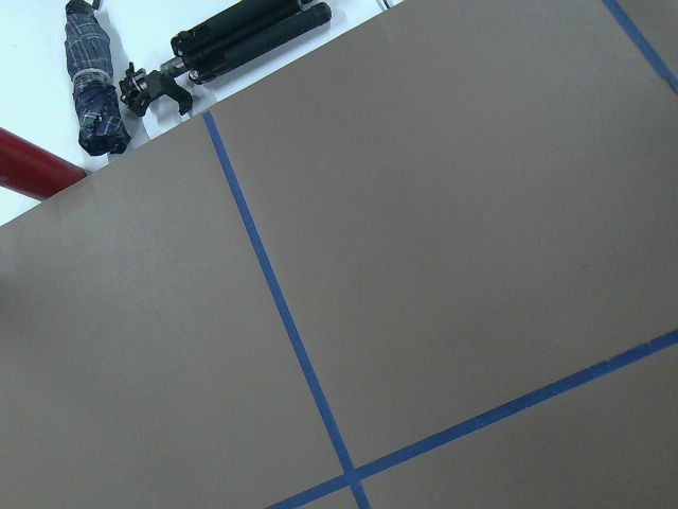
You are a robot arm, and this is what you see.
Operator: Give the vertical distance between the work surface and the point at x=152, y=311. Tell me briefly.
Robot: It's 0 mm up.
